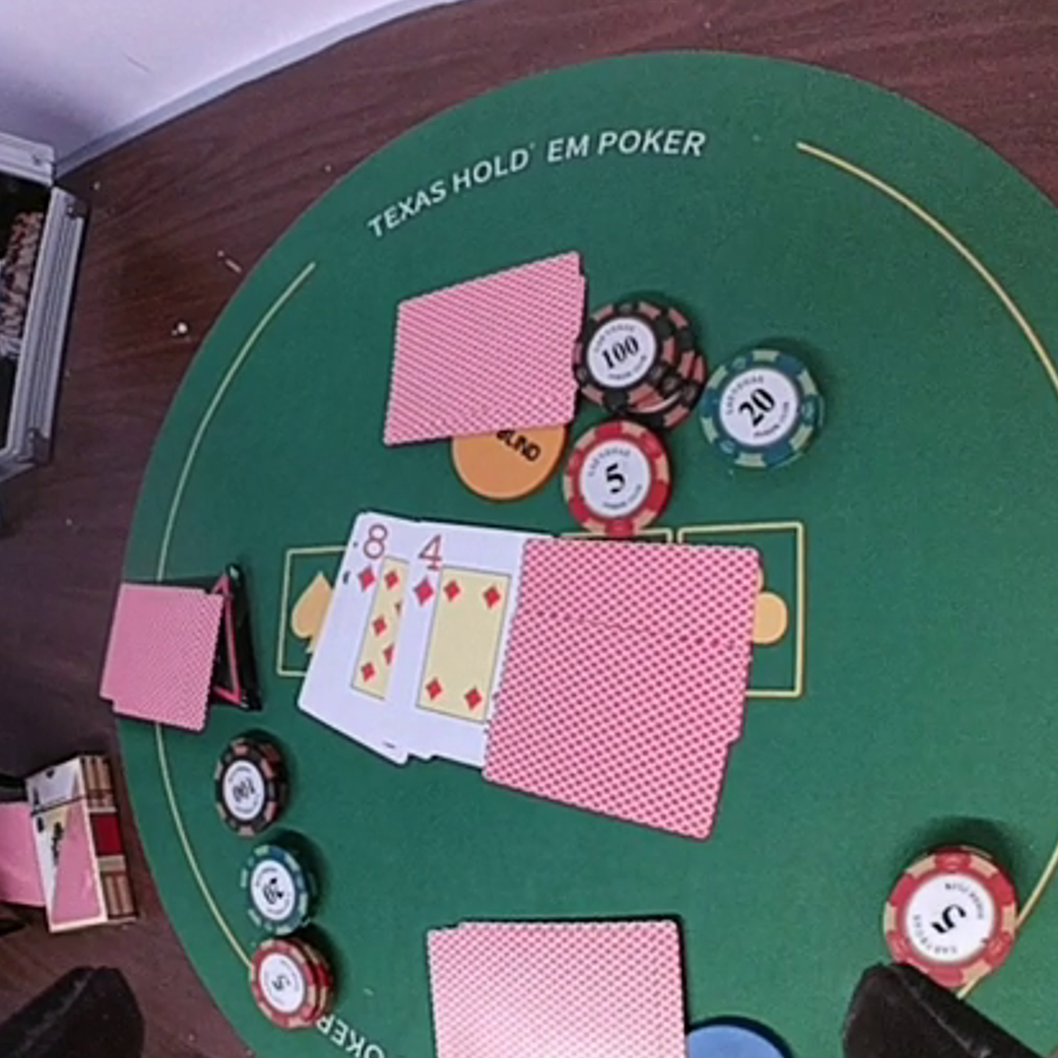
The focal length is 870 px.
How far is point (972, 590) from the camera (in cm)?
23.4
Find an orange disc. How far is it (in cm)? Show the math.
Location: (503, 462)
Endpoints: (507, 431), (513, 497)
Size in the image = sqrt((513 - 507)**2 + (497 - 431)**2) = 66 px
Real size ~ 2.6 cm
Depth = focal length * real size / size in the image = 870 * 2.6 / 66 = 34.3 cm
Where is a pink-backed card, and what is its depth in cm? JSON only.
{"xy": [559, 1010], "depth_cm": 28.2}
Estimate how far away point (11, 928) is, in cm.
46.0
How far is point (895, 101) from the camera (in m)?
0.26
